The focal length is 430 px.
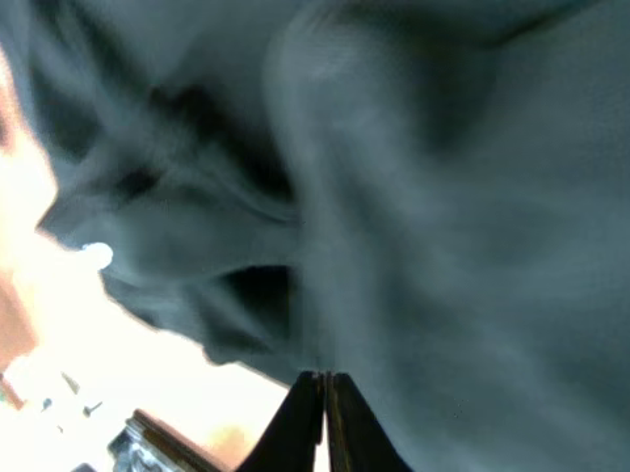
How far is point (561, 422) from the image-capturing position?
0.411ft

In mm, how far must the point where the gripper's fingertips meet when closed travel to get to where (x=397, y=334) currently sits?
58

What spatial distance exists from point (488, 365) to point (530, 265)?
0.039m

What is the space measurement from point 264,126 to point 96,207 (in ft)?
0.312

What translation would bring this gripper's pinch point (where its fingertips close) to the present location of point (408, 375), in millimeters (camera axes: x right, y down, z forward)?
(31, 15, 55)

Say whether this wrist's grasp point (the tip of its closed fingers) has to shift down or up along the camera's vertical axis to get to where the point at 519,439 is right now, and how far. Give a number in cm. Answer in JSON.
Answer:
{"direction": "down", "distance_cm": 3.3}

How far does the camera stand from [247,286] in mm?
179

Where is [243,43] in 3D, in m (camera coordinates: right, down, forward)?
(-0.023, -0.062, 0.137)

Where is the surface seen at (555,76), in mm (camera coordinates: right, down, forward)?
(52, -34, 90)

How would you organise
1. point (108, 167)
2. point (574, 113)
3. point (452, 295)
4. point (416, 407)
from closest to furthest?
1. point (574, 113)
2. point (452, 295)
3. point (416, 407)
4. point (108, 167)

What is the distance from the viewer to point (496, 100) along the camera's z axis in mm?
99

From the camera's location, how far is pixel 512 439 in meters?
0.140

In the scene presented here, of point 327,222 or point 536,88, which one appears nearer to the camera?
point 536,88

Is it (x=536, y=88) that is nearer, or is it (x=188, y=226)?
(x=536, y=88)

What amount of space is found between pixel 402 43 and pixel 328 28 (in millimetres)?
20

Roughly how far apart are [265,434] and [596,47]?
0.095 metres

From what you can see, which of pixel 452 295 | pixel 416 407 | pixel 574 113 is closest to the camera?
pixel 574 113

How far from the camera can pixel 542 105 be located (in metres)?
0.094

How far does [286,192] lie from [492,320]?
0.260 feet

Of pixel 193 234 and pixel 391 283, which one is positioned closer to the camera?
pixel 391 283

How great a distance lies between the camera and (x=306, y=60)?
0.391 feet

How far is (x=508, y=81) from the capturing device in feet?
0.316

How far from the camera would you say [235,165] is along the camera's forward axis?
0.155 meters

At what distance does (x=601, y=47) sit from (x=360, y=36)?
0.054 m

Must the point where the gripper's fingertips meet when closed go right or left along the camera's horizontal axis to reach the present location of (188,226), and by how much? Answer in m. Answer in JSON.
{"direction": "left", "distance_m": 0.053}

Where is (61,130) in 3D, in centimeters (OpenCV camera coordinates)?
(-11.7, -4.9, 19.7)

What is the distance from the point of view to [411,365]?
0.148 meters
